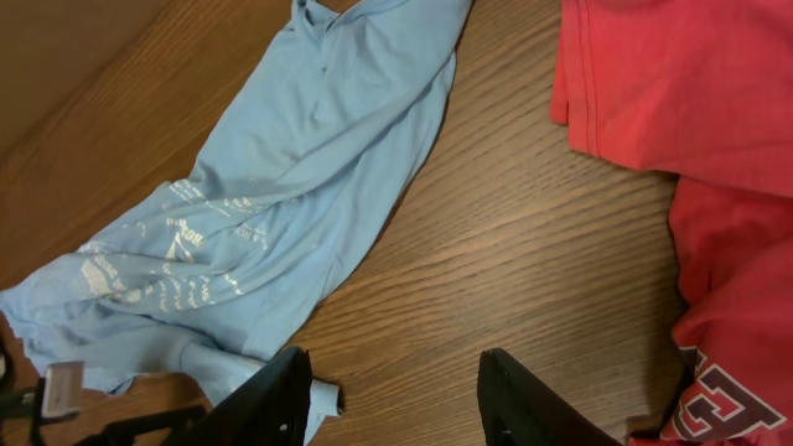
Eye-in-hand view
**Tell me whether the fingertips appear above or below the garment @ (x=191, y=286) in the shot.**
Below.

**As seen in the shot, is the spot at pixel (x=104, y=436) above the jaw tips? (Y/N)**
N.

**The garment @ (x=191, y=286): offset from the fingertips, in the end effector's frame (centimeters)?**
20.8 centimetres left, 15.9 centimetres down and 27.1 centimetres forward.

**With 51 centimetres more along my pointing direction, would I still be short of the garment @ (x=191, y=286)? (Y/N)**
N.

